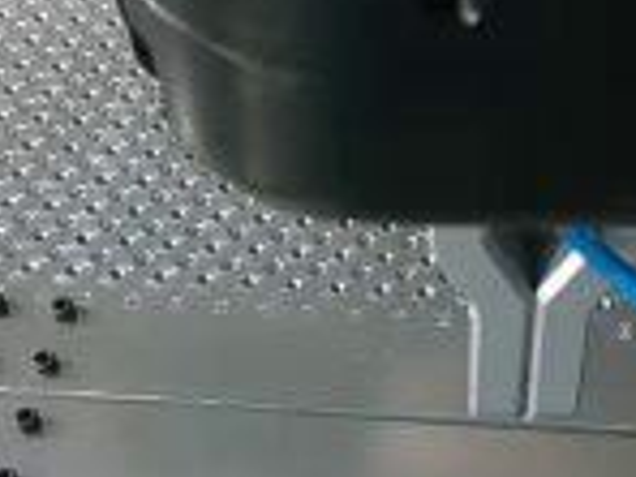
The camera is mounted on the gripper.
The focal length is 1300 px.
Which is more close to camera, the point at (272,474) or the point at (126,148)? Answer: the point at (272,474)
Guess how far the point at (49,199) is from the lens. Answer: 63.5 cm
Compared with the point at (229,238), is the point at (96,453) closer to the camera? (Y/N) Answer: Y
